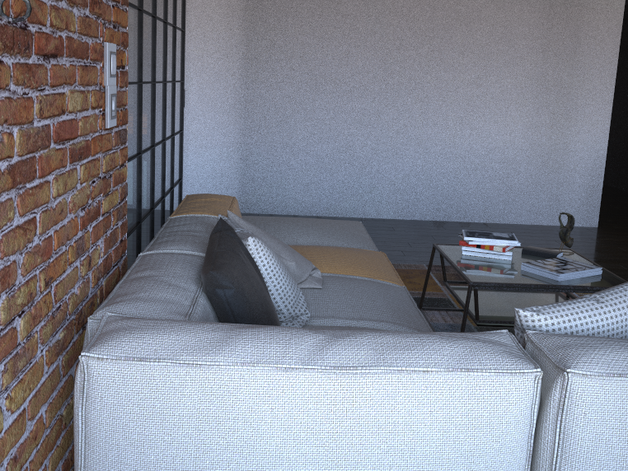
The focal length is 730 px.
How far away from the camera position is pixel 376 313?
2731mm

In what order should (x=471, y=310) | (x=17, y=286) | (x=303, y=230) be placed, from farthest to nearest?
(x=303, y=230) → (x=471, y=310) → (x=17, y=286)

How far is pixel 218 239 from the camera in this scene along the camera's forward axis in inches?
94.0

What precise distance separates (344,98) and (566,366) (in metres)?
5.18

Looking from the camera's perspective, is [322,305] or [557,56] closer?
[322,305]

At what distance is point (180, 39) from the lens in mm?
5292

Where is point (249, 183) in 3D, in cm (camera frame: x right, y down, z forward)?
(-60, -48, 672)

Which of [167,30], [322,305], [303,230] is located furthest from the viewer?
[167,30]

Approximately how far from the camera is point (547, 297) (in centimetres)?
382

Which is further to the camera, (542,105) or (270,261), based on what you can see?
(542,105)

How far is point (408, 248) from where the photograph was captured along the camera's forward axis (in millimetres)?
5676

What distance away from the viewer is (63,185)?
180 cm

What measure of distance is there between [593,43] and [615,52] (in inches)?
8.5

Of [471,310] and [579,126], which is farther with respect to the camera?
[579,126]

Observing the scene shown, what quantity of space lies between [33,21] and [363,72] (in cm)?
524

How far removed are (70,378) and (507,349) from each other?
1133 mm

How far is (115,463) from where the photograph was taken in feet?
5.23

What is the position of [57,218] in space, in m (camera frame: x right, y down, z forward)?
(-0.62, -0.04, 1.76)

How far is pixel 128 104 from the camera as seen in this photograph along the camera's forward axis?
11.7 feet

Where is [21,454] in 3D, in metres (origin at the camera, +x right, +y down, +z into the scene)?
(-0.63, 0.47, 1.59)

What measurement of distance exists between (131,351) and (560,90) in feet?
19.5

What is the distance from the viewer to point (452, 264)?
11.6 feet

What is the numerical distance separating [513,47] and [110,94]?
5.15 metres
